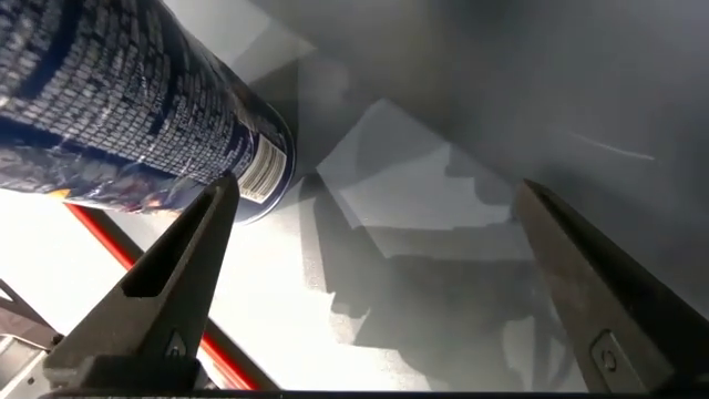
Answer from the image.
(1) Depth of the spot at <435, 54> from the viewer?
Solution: about 0.194 metres
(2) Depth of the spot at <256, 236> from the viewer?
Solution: about 0.188 metres
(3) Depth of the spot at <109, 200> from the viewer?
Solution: about 0.102 metres
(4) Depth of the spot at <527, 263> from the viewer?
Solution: about 0.168 metres
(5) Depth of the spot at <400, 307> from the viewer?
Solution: about 0.172 metres
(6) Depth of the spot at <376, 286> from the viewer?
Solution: about 0.175 metres
